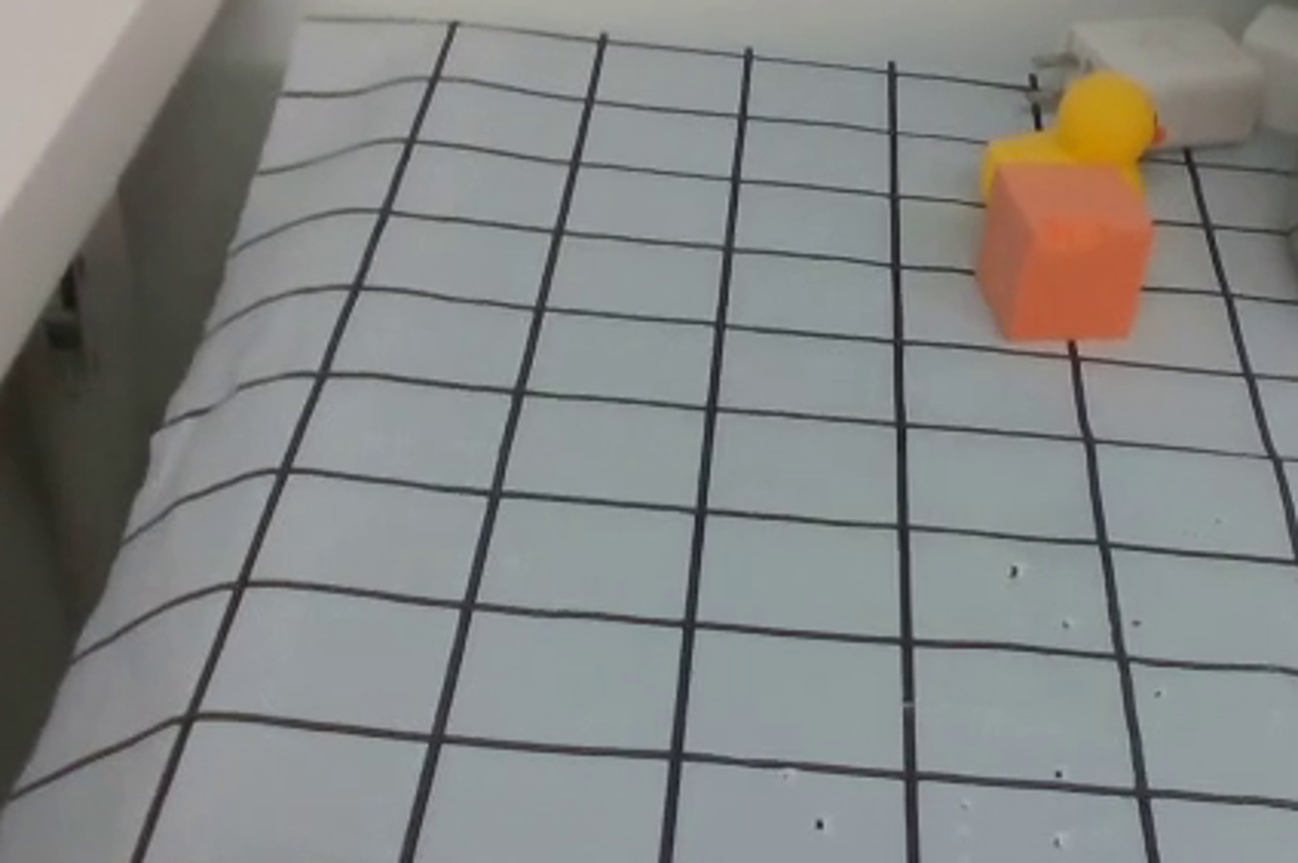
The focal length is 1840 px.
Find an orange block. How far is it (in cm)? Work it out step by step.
Position in the image: (1066, 243)
Edges: (1065, 166), (1065, 338)
Size in pixels = 338 - 166 = 172 px
Actual size ~ 4.7 cm
Depth = focal length * actual size / size in pixels = 1840 * 4.7 / 172 = 50.3 cm
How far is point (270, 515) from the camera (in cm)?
41.7
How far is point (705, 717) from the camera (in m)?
0.378
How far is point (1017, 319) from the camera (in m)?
0.500
